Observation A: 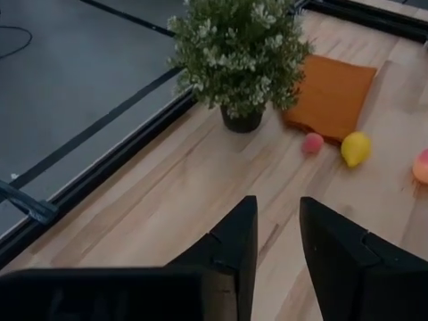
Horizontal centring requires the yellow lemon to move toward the left.
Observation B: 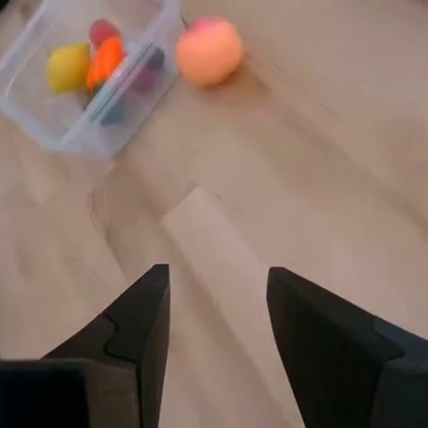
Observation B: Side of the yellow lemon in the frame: left.
